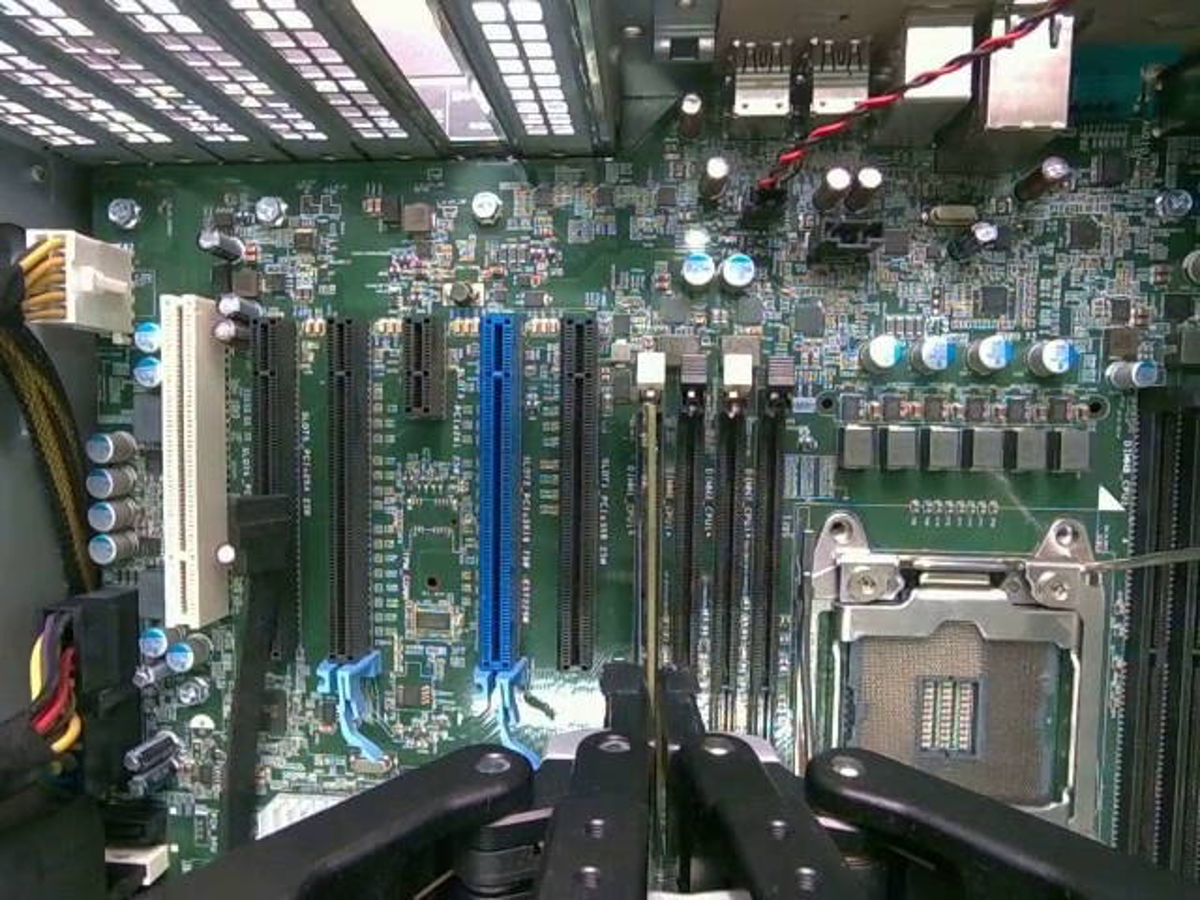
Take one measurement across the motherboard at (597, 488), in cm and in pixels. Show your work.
Physical span ≈ 26.8 cm
Opposite edges: (136, 503), (1137, 471)
Apparent span = √((1137 - 136)² + (503 - 471)²) = 1002 px
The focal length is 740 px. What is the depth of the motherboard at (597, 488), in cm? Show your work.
Distance = focal length · physical span / apparent span = 740 · 26.8 / 1002 = 19.8 cm
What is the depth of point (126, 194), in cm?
20.2
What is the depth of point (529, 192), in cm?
19.4
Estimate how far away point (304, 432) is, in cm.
20.1
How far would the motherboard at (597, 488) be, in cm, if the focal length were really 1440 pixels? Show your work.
Distance = focal length · physical span / apparent span = 1440 · 26.8 / 1002 = 38.5 cm
